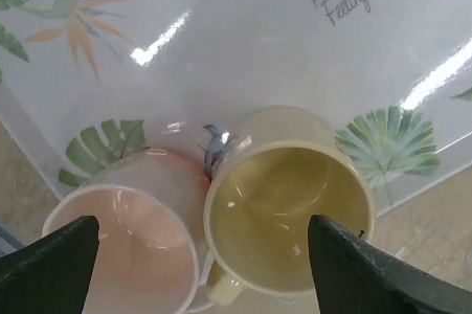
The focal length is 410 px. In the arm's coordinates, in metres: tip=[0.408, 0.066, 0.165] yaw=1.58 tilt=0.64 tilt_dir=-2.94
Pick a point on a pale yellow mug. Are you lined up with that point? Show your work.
Pale yellow mug: at (284, 173)
Spot straight below the gripper: (219, 192)
Error right in the image ≈ 0.031 m
Error up in the image ≈ -0.010 m, ignoring height (the point only appears above the landing spot because of the viewpoint)
Image right, in the arm's axes = (cos(yaw), sin(yaw)) = (cos(1.58), sin(1.58)) = (-0.009, 1.000)
Image up, in the arm's axes = (-sin(yaw), cos(yaw)) = (-1.000, -0.009)
Move = error right × image right + error up × image up = 0.031 × (-0.009, 1.000) + (-0.010) × (-1.000, -0.009) = (0.010, 0.031) m
Target = tip + move = (0.408, 0.066) + (0.010, 0.031) = (0.418, 0.097) m
Length of the move = √(0.010² + 0.031²) = 0.033 m
Lined up (within 0.02 m)? 0.033 ≥ 0.02, so no
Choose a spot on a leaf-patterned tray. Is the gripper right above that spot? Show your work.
Leaf-patterned tray: at (113, 28)
Spot straight below the gripper: (219, 192)
Error right in the image ≈ -0.085 m
Error up in the image ≈ 0.085 m
Image right, in the arm's axes = (cos(yaw), sin(yaw)) = (cos(1.58), sin(1.58)) = (-0.009, 1.000)
Image up, in the arm's axes = (-sin(yaw), cos(yaw)) = (-1.000, -0.009)
Move = error right × image right + error up × image up = -0.085 × (-0.009, 1.000) + 0.085 × (-1.000, -0.009) = (-0.084, -0.086) m
Target = tip + move = (0.408, 0.066) + (-0.084, -0.086) = (0.324, -0.020) m
Length of the move = √((-0.084)² + (-0.086)²) = 0.120 m
Lined up (within 0.02 m)? 0.120 ≥ 0.02, so no
